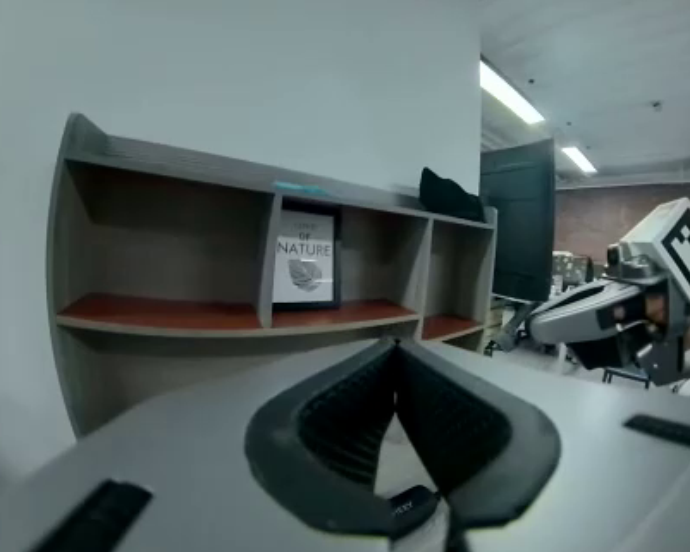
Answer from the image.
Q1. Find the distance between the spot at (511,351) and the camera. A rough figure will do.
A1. 272 cm

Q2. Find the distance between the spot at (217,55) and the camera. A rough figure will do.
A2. 37 cm

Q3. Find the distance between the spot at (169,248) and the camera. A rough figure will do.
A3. 42 cm

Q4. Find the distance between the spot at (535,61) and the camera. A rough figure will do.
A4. 138 cm

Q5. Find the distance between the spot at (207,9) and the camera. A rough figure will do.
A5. 33 cm

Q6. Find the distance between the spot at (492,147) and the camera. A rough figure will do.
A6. 311 cm

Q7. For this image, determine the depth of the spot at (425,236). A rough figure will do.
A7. 52 cm

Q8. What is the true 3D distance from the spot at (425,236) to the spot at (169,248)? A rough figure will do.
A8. 49 cm

